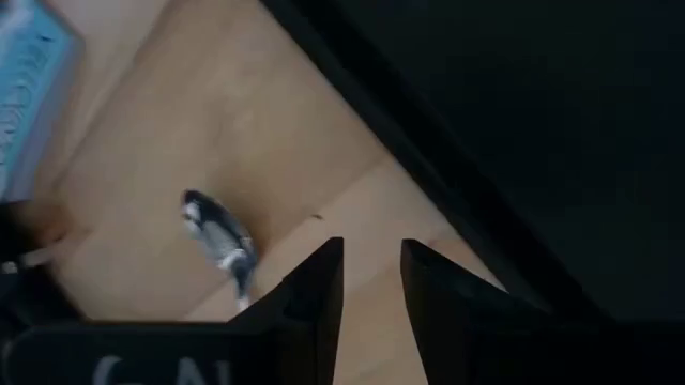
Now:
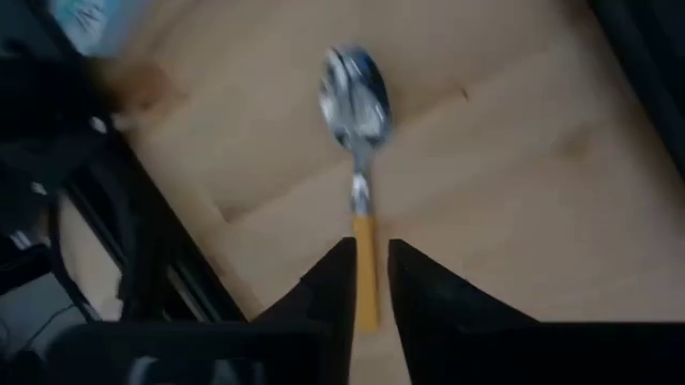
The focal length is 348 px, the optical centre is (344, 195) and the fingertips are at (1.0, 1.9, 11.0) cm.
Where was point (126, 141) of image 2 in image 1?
[47, 272]
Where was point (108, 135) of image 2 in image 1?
[21, 274]
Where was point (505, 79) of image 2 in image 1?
[348, 200]
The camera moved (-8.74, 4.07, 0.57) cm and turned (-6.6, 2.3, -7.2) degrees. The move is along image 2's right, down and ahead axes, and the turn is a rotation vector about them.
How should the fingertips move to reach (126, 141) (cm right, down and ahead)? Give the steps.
Same point in image 1: (47, 272)
Lens distortion: small
Corrected for the turn = (47, 272) rotated by (6.6, -2.3, 7.2) degrees = (21, 194)
Disparity in x = 21 - 126 = -105 px
Pixels from centre = 21 - 344 = -323 px
Depth = (focal length × move right - pixels from centre × move ahead) / disparity = (348 × (-8.74) - (-323) × 0.57) / (-105) = (-3041.52 - (-184.11)) / (-105) = -2857.41 / (-105) = 27.2 cm
Right of the camera ≈ -17.2 cm
Down from the camera ≈ -4.3 cm
Offset = (right, down, depth) - fingertips = (-17.2, -4.3, 27.2) - (1.0, 1.9, 11.0) = (-18.2, -6.2, 16.2) cm
Would closing now pinch that exact spot? no
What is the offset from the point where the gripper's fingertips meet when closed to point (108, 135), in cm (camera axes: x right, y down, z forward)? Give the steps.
Same point in image 1: (21, 274)
Lens distortion: small
Corrected for the turn = (21, 274) rotated by (6.6, -2.3, 7.2) degrees = (-7, 192)
Disparity in x = -7 - 108 = -115 px
Pixels from centre = -7 - 344 = -351 px
Depth = (focal length × move right - pixels from centre × move ahead) / disparity = (348 × (-8.74) - (-351) × 0.57) / (-115) = (-3041.52 - (-200.07)) / (-115) = -2841.45 / (-115) = 24.7 cm
Right of the camera ≈ -17.0 cm
Down from the camera ≈ -4.4 cm
Offset = (right, down, depth) - fingertips = (-17.0, -4.4, 24.7) - (1.0, 1.9, 11.0) = (-18.0, -6.3, 13.7) cm
Would closing now pinch that exact spot? no
